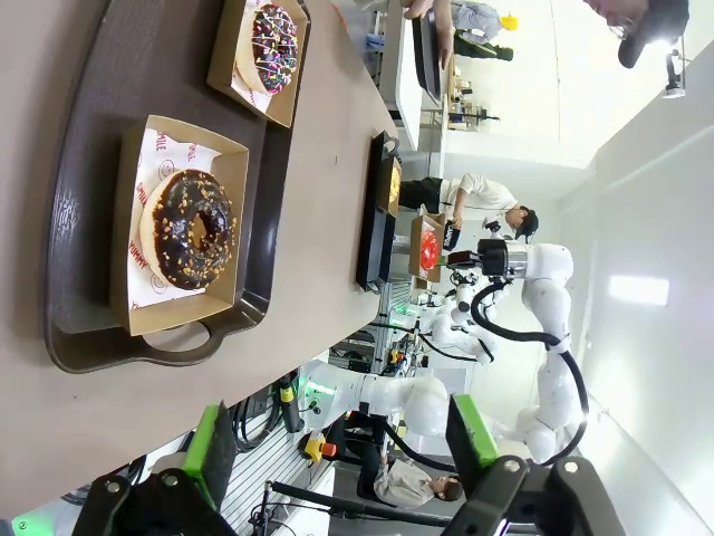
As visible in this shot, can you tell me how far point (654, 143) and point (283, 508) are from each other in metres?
3.41

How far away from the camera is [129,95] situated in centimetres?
24.0

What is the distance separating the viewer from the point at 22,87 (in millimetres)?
156

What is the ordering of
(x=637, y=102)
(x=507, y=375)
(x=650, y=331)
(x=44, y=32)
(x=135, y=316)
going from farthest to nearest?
1. (x=507, y=375)
2. (x=637, y=102)
3. (x=650, y=331)
4. (x=135, y=316)
5. (x=44, y=32)

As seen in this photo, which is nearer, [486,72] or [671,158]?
[671,158]

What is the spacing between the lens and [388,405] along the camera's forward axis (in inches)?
43.18

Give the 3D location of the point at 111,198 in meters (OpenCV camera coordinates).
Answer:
(-0.167, -0.055, 0.246)

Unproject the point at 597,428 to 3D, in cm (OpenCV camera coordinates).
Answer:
(211.1, 129.6, 283.6)

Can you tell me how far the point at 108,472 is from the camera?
257mm

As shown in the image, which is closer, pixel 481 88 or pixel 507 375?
pixel 507 375

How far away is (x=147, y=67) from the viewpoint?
0.25 meters

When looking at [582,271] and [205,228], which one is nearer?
[205,228]

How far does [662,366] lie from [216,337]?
2853 millimetres

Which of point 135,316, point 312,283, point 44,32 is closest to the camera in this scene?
point 44,32

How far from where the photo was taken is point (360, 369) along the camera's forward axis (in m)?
2.78

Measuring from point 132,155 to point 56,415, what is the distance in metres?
0.18

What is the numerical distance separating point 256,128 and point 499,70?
4.81 metres

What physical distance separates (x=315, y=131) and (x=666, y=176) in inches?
116.03

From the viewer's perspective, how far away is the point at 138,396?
0.969 feet

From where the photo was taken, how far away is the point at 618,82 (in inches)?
121.81

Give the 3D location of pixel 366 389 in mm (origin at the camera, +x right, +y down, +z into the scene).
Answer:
(46, 316, 1103)

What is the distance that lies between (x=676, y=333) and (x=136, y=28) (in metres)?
2.90

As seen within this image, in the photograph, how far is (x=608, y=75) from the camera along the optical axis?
11.381ft
